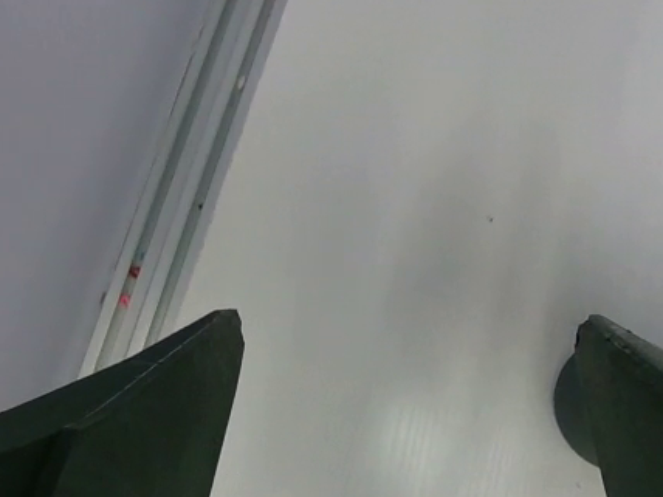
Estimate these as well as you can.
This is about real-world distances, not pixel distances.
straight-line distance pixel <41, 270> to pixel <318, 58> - 236 mm
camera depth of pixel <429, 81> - 444 mm
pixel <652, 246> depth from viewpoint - 413 mm
